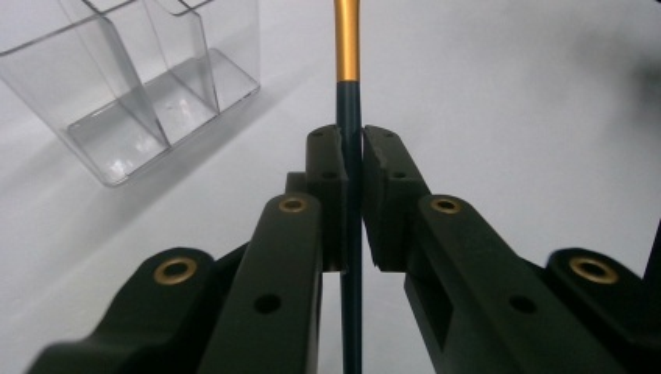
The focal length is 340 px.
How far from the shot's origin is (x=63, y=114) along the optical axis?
0.148 metres

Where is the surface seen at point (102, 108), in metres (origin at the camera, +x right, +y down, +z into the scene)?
(-0.109, -0.038, 0.161)

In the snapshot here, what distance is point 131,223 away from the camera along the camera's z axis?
0.197 metres

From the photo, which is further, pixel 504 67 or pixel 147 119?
pixel 504 67

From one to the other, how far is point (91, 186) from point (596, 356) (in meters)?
0.242

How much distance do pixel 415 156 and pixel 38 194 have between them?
0.241m

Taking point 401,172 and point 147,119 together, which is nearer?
point 401,172

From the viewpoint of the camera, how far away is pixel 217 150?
22.9cm

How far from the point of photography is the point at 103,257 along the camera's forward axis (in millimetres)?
186

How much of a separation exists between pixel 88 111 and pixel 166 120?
4.7cm

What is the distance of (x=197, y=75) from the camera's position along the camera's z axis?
0.196 meters

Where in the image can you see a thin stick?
[348, 94]

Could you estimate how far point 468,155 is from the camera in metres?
0.258

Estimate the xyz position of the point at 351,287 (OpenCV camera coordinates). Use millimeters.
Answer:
(7, 32, 108)

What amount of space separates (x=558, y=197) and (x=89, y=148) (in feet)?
1.005

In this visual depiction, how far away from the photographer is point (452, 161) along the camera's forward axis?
25.2 centimetres

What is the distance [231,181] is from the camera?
21.9cm
